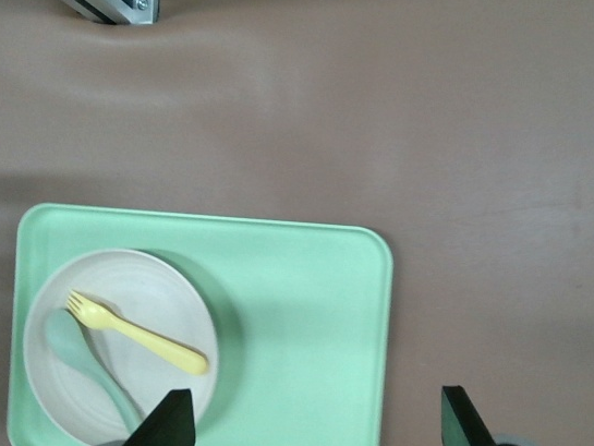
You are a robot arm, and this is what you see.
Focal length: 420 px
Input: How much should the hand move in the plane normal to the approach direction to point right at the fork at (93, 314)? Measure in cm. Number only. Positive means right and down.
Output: [-23.2, 4.0]
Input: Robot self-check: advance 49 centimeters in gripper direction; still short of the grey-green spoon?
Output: no
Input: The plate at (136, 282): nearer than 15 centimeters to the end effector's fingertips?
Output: no
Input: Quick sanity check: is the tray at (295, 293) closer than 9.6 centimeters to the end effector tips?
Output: no
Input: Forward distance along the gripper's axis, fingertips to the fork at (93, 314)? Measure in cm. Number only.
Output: 24.1
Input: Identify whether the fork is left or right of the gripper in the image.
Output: left
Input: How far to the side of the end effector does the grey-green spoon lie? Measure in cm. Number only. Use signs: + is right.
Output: -25.4
